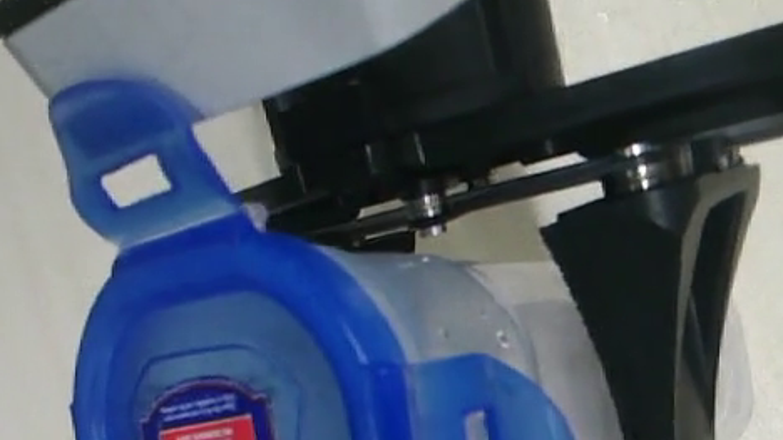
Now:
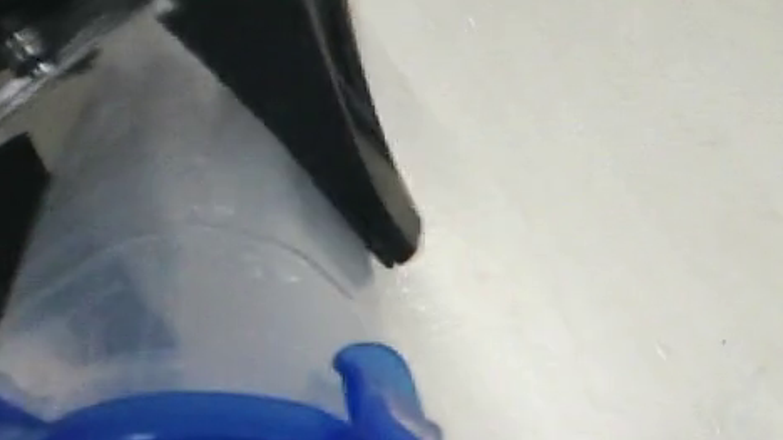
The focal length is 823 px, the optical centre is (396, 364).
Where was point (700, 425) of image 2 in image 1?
out of view
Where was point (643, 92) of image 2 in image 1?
out of view
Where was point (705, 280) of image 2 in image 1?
out of view
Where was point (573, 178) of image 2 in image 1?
out of view
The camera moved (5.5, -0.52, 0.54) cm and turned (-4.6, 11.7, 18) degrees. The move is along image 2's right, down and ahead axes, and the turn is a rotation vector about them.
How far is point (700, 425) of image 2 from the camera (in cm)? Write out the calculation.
In image 1: out of view, so can't triangulate
Depth: about 29.7 cm
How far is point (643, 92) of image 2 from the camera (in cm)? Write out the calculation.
In image 1: out of view, so can't triangulate
Depth: about 28.9 cm
